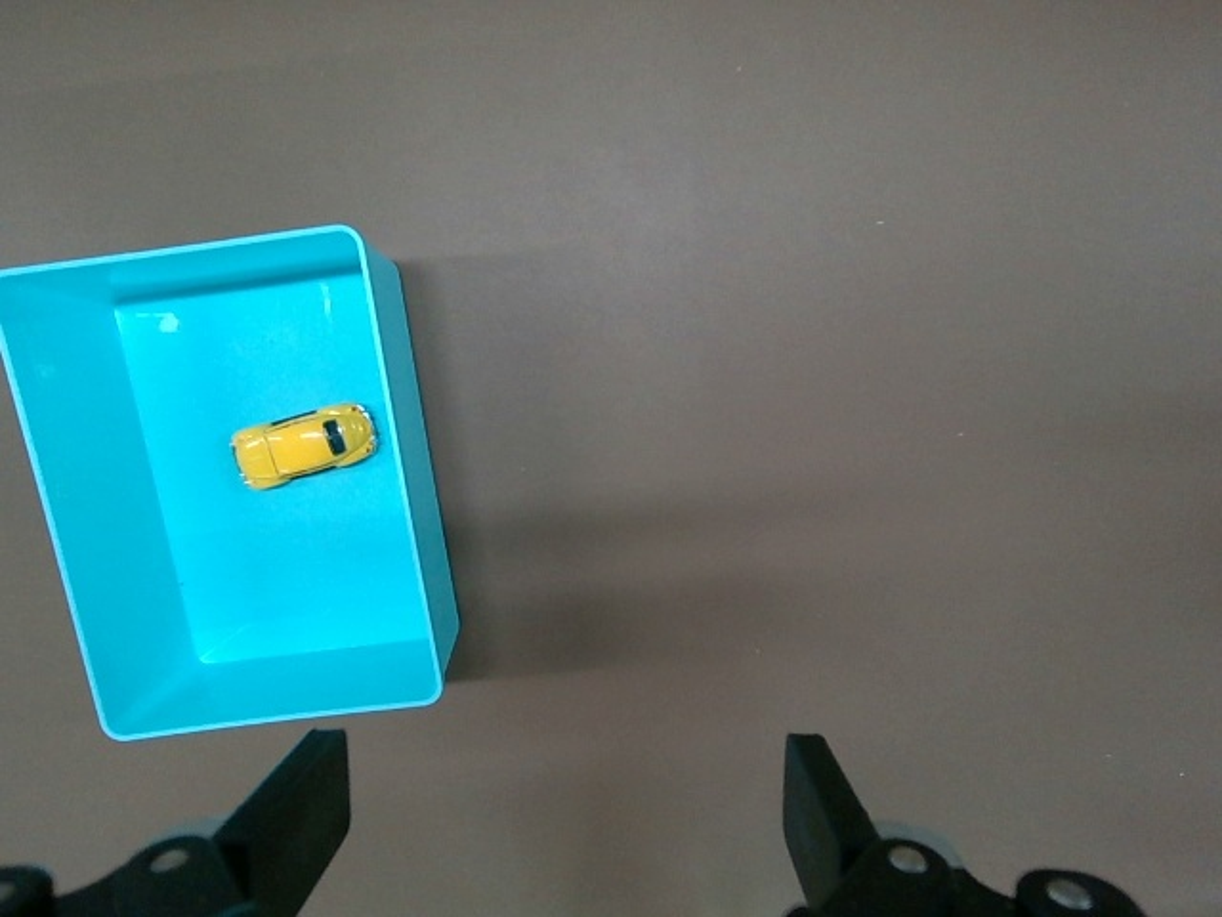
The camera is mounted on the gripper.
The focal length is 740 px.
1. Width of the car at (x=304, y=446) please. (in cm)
4.2 cm
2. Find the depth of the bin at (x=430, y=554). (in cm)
Estimated at 53.1 cm.
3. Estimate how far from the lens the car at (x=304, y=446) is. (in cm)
The depth is 53.5 cm.
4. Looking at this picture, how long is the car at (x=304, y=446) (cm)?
My estimate is 10.2 cm.
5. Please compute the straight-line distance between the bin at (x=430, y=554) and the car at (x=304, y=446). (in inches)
The distance is about 4.8 in.
